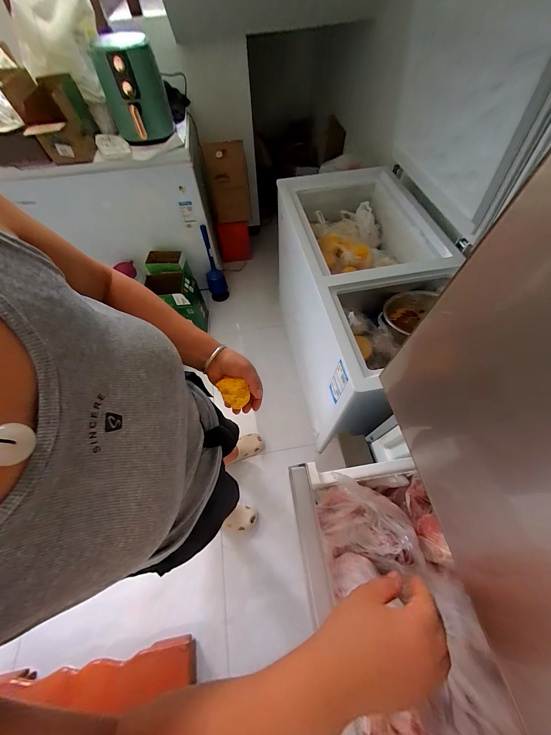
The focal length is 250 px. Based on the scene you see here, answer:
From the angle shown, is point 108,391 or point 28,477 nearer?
point 28,477

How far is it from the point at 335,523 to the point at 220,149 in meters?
1.800

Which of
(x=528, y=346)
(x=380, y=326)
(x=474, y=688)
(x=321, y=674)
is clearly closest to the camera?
(x=321, y=674)

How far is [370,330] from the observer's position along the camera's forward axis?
2.816 feet

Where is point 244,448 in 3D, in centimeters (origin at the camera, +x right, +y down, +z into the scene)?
(-15.9, 41.4, 129.4)

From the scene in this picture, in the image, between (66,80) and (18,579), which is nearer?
(18,579)

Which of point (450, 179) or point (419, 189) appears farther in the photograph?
point (419, 189)

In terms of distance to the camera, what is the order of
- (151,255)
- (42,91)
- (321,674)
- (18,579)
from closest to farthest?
(18,579) → (321,674) → (42,91) → (151,255)

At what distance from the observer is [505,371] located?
0.493 metres

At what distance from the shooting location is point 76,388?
0.202 m

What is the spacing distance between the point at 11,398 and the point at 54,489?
2.70 inches

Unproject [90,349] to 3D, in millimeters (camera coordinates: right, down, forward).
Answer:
(-161, -16, 221)

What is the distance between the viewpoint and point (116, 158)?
3.927ft

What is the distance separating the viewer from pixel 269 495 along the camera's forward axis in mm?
1252

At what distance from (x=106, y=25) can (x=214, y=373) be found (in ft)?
5.936

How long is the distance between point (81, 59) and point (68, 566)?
1.801m

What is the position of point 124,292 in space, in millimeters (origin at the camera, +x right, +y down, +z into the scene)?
(-233, -116, 391)

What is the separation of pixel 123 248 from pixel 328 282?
1.256m

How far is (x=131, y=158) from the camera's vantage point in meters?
1.200

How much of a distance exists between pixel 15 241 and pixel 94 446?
0.172m

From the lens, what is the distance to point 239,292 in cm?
185.2

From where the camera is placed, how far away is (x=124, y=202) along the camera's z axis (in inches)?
51.63

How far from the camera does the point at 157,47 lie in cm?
125.3
